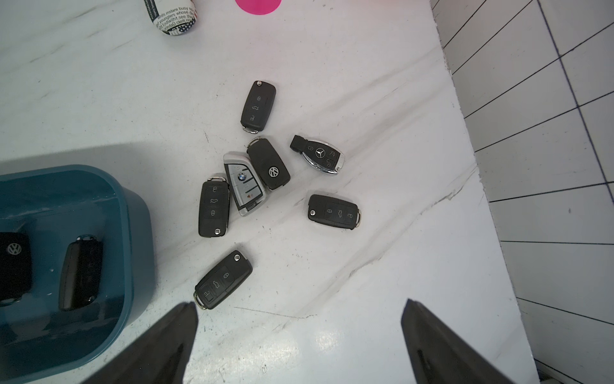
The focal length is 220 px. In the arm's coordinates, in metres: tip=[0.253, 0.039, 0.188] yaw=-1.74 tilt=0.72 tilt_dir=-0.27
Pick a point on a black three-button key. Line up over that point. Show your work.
Black three-button key: at (214, 210)
Spot straight below the gripper: (288, 274)
Error right in the picture ≈ -0.091 m
Error up in the picture ≈ 0.069 m
Picture right, in the arm's axes = (cos(yaw), sin(yaw)) = (cos(-1.74), sin(-1.74)) = (-0.168, -0.986)
Picture up, in the arm's axes = (-sin(yaw), cos(yaw)) = (0.986, -0.168)
Move = error right · picture right + error up · picture up = -0.091 · (-0.168, -0.986) + 0.069 · (0.986, -0.168) = (0.083, 0.078) m
Target = tip + move = (0.253, 0.039) + (0.083, 0.078) = (0.336, 0.117) m
Length of the move = √(0.083² + 0.078²) = 0.114 m
Lined up to begin with (within 0.02 m)? 0.114 ≥ 0.02, so no
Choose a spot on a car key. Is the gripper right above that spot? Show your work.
Car key: at (229, 274)
Spot straight below the gripper: (288, 274)
Error right in the picture ≈ -0.068 m
Error up in the picture ≈ 0.002 m
Picture right, in the arm's axes = (cos(yaw), sin(yaw)) = (cos(-1.74), sin(-1.74)) = (-0.168, -0.986)
Picture up, in the arm's axes = (-sin(yaw), cos(yaw)) = (0.986, -0.168)
Move = error right · picture right + error up · picture up = -0.068 · (-0.168, -0.986) + 0.002 · (0.986, -0.168) = (0.013, 0.067) m
Target = tip + move = (0.253, 0.039) + (0.013, 0.067) = (0.266, 0.106) m
Length of the move = √(0.013² + 0.067²) = 0.068 m
Lined up (within 0.02 m)? 0.068 ≥ 0.02, so no
